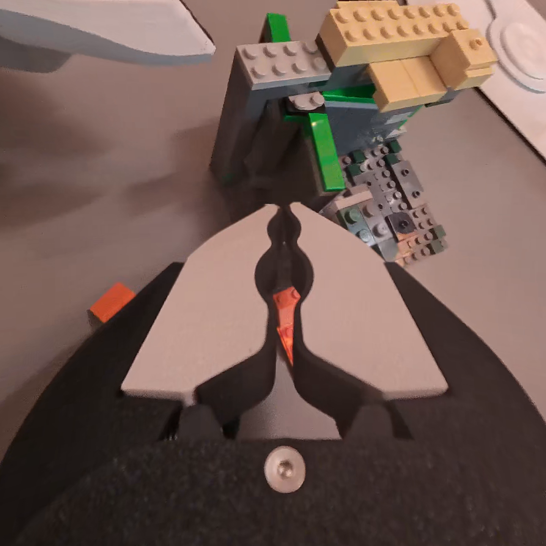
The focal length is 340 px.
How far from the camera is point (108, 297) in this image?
0.510 ft

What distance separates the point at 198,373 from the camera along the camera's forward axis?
0.231 feet

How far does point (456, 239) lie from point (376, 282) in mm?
172

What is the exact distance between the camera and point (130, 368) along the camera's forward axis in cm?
7.2

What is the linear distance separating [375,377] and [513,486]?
24 mm

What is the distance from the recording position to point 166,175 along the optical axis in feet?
0.587

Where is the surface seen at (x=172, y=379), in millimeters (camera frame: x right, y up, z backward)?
(-19, -20, -69)

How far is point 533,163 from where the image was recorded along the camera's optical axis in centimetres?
26.9

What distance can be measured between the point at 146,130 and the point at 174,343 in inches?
5.82

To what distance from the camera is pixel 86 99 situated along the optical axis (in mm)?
174

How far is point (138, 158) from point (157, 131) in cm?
2.0

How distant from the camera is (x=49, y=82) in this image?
170 millimetres

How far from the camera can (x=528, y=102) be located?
278 millimetres

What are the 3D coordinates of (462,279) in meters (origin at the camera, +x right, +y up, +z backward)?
(0.124, -0.003, -0.222)

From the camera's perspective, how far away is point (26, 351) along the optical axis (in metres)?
0.149

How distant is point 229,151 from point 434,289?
0.151 meters

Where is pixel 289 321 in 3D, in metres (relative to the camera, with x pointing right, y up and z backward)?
(0.008, -0.023, -0.177)

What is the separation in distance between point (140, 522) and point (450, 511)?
0.041 m
